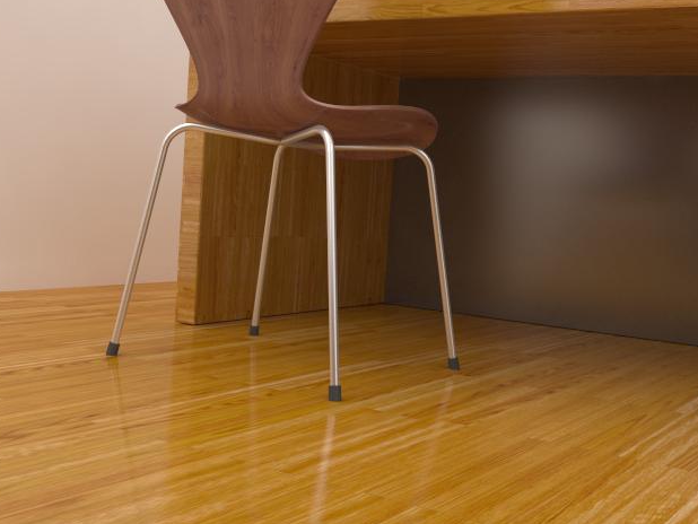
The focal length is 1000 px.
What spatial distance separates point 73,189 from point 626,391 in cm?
141

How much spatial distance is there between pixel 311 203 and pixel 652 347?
0.77 m

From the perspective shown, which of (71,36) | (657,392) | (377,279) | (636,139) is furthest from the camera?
(377,279)

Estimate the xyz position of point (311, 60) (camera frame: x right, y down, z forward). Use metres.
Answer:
(-0.08, -0.43, 2.14)

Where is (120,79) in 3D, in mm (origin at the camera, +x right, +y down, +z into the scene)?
(-566, -451, 2462)

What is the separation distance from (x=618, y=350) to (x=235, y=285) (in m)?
0.76

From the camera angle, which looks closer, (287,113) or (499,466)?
(499,466)

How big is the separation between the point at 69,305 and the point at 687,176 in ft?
4.31

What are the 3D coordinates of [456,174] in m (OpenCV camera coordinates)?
(0.26, -0.21, 2.40)

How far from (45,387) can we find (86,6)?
1.35 m

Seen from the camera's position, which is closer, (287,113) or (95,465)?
(95,465)

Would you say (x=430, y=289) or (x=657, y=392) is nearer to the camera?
(x=657, y=392)

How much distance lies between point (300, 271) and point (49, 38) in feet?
2.58

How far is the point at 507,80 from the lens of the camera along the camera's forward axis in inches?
91.5

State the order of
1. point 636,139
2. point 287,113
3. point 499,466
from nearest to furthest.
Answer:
1. point 499,466
2. point 287,113
3. point 636,139

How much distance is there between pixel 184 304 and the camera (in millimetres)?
1903

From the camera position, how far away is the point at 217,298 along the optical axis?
6.38ft

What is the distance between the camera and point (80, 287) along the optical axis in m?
2.40

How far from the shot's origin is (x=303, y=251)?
218 centimetres

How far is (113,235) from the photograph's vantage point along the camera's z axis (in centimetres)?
249

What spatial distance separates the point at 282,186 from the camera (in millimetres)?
2097

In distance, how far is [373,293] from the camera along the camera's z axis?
2461 mm

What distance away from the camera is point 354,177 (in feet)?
7.66
